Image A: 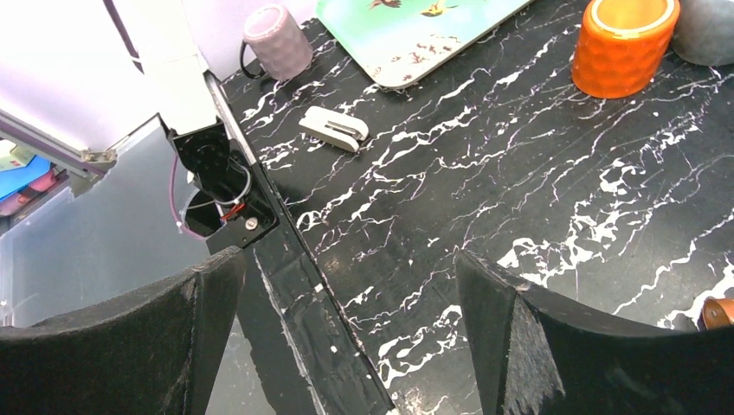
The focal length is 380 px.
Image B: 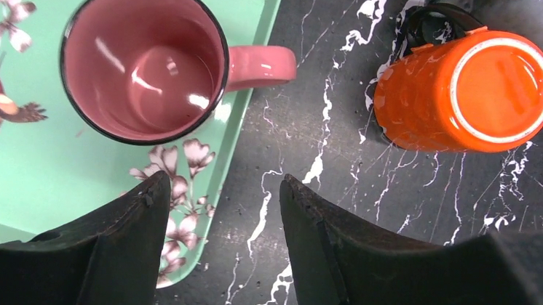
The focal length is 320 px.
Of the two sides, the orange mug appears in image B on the right.
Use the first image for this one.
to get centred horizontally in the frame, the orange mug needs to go left.
